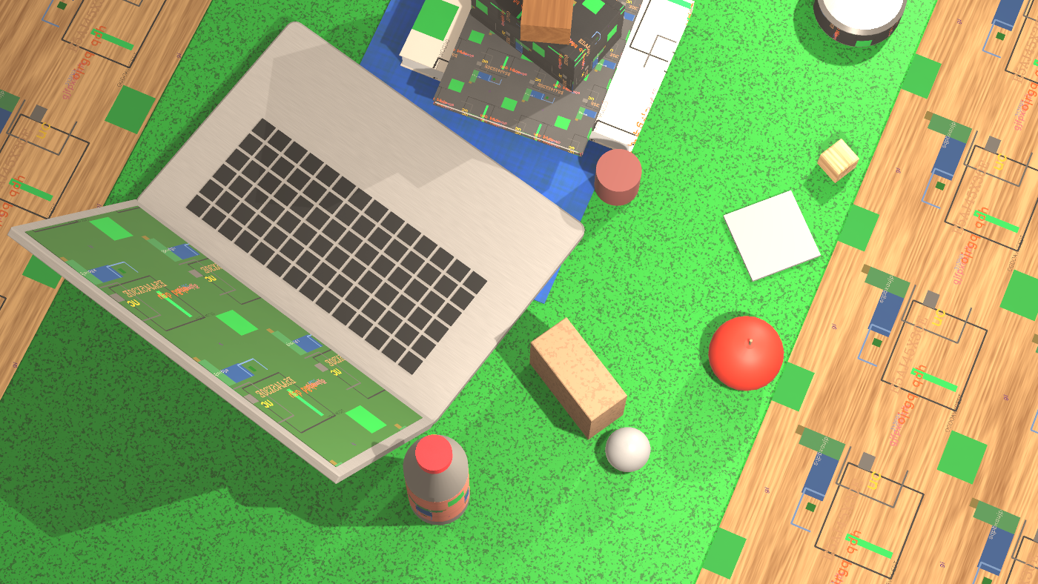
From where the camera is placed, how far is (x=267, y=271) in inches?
77.12

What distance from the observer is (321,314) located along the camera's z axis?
6.387 feet

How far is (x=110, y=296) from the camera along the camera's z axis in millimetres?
1770

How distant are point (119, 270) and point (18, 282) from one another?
3.243 ft

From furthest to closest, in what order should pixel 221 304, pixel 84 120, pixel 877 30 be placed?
pixel 84 120 > pixel 877 30 > pixel 221 304

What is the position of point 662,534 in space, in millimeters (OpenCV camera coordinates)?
(126, 214, 1901)

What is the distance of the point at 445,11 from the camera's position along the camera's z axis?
2023mm

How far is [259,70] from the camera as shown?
6.623ft

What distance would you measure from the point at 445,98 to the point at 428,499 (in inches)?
15.61

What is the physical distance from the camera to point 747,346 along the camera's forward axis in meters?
1.890

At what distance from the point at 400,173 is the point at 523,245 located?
0.134m

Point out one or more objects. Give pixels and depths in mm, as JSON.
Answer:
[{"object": "box", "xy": [577, 378], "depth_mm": 1872}, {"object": "cylinder", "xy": [617, 177], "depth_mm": 1961}]

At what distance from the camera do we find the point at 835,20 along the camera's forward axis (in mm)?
2015

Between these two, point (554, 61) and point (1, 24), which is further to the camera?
point (1, 24)

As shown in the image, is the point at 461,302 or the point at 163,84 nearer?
the point at 461,302

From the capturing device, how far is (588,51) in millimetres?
1937

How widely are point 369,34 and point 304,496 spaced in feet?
1.475

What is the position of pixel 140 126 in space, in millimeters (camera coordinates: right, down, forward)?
(-497, -217, 2830)
